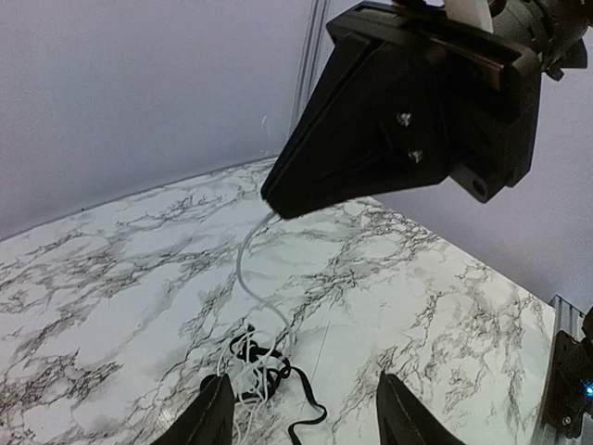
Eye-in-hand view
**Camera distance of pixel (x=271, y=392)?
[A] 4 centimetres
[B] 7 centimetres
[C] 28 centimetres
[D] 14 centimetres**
C

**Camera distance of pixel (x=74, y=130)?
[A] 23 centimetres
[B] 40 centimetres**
B

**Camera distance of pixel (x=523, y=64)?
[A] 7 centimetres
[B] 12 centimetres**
A

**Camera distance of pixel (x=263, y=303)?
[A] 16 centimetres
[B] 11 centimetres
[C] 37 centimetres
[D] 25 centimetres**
C

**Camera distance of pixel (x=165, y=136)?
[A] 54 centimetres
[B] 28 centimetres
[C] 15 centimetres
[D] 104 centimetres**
A

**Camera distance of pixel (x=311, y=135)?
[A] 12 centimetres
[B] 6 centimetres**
A

